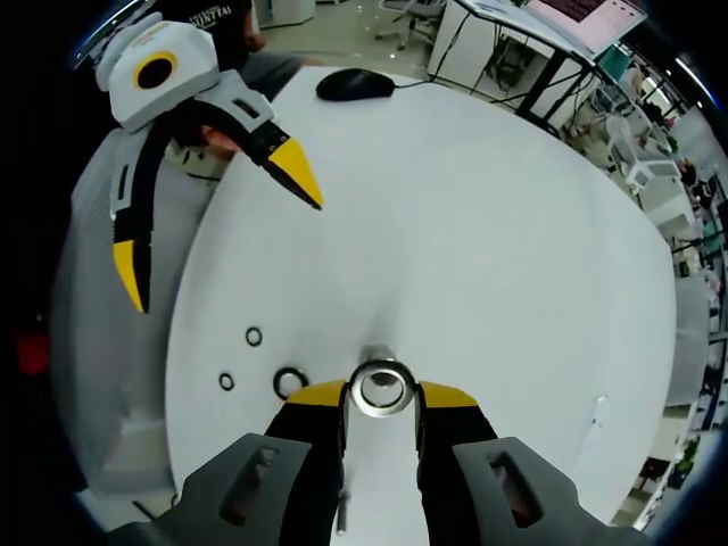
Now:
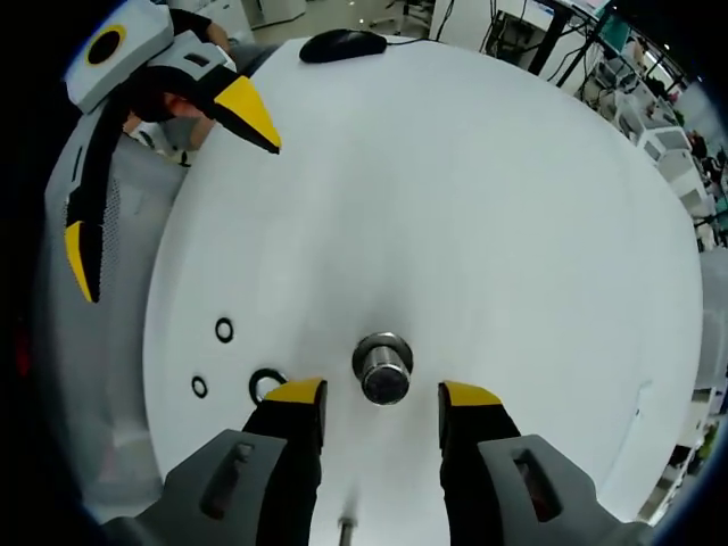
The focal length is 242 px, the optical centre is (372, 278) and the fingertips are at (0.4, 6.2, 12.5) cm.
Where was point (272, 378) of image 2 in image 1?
[293, 374]
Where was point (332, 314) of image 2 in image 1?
[343, 326]
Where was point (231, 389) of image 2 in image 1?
[257, 384]
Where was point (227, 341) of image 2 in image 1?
[256, 346]
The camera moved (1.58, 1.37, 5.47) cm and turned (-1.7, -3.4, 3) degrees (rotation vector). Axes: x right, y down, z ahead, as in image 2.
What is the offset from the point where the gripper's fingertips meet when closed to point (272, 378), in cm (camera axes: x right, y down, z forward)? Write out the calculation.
Match in image 1: (293, 374)
Lens distortion: too large to triangulate
Depth by eye ≈ 14.8 cm
Right of the camera ≈ -7.0 cm
Down from the camera ≈ 7.0 cm
From the fingertips = (right, down, depth) - fingertips = (-7.0, 7.0, 14.8) - (0.4, 6.2, 12.5) = (-7.4, 0.8, 2.3) cm
If I closed now, would that point be between the fingertips? no
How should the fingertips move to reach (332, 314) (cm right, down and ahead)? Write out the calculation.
Match in image 1: (343, 326)
Lens distortion: small
Corrected for the turn = (343, 326) rotated by (1.7, 3.4, -3) degrees = (360, 319)
Shift in x = 360 - 332 = 28 px
Pixels from centre = 360 - 372 = -12 px
Depth = (focal length × move right - pixels from centre × move ahead) / shift = (242 × 1.58 - (-12) × 5.47) / 28 = (382.36 - (-65.64)) / 28 = 448 / 28 = 16.0 cm
Right of the camera = (x - centre x) × depth / focal length = (332 - 372) × 16.0 / 242 = -2.6 cm
Down from the camera = (y - centre y) × depth / focal length = (314 - 278) × 16.0 / 242 = 2.4 cm
From the fingertips = (right, down, depth) - fingertips = (-2.6, 2.4, 16.0) - (0.4, 6.2, 12.5) = (-3.0, -3.8, 3.5) cm
If I closed now, would that point be between the fingertips? no
